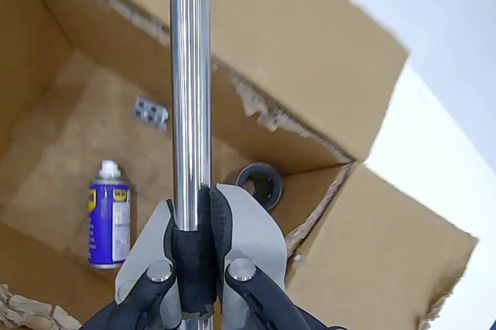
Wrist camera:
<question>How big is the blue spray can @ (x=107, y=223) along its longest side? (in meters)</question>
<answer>0.117 m.</answer>
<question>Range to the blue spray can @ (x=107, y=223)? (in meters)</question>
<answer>0.298 m.</answer>
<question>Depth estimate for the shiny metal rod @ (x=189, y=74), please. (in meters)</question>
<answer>0.106 m.</answer>
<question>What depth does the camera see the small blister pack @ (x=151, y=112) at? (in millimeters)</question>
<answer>329 mm.</answer>
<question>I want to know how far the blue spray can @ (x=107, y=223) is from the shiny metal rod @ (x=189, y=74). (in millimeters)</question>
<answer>234 mm.</answer>
